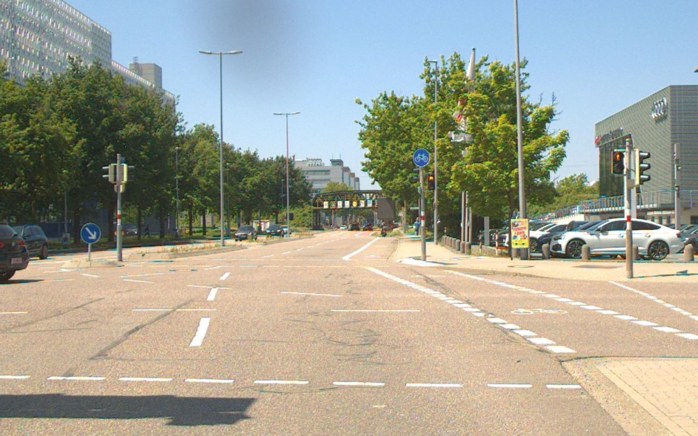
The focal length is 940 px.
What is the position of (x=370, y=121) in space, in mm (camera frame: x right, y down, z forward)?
(1520, -6480, 66565)

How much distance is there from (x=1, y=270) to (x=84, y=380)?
13.8m

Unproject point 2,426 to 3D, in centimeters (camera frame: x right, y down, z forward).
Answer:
(-245, 141, 688)

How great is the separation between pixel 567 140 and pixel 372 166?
149 feet

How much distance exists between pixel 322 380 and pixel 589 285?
12470 mm

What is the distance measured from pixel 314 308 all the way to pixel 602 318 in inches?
182

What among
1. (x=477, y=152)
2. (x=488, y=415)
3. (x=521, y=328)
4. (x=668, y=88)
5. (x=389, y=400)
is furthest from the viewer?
(x=668, y=88)

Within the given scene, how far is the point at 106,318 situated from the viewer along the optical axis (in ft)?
45.5

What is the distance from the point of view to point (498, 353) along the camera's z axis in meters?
10.2

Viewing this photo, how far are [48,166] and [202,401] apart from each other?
63.2 metres

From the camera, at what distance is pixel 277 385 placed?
27.7ft

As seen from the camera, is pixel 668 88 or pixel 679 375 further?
pixel 668 88

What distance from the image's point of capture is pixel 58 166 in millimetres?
69651

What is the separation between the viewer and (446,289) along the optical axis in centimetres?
1918

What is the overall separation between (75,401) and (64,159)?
214 feet

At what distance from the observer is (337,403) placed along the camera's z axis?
759cm

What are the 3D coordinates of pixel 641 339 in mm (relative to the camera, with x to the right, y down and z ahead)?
(3549, 1410, 11182)

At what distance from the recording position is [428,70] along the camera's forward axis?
65134 millimetres

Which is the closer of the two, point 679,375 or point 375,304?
point 679,375

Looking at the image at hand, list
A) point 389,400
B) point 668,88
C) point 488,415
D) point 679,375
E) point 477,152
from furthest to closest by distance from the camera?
point 668,88, point 477,152, point 679,375, point 389,400, point 488,415

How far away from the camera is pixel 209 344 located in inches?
434

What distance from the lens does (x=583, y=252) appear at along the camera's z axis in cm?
2840

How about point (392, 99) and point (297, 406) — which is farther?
point (392, 99)
